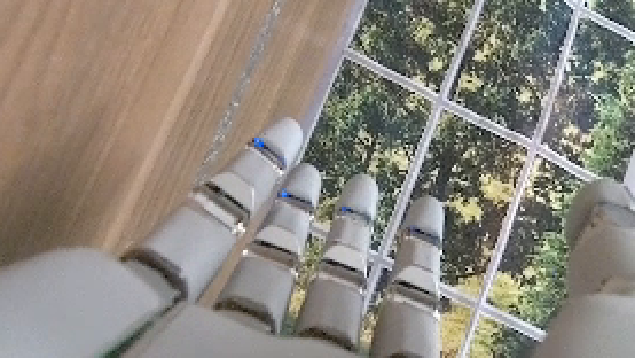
Report the depth value at the point at (21, 33).
The camera is 6.1 in from the point at (21, 33).
Report the depth value at the point at (179, 168).
The camera is 11.8 in from the point at (179, 168).
Report the depth value at the point at (500, 200).
The camera is 23.8 in from the point at (500, 200).
Report the depth value at the point at (569, 83).
The camera is 25.1 in from the point at (569, 83).
Report the depth value at the point at (558, 271).
The camera is 23.2 in from the point at (558, 271).
Report the depth value at the point at (58, 44).
The camera is 6.7 in from the point at (58, 44).
In three-dimensional space, how far apart are the point at (21, 33) and the point at (569, 83)?
Just about 25.1 in.
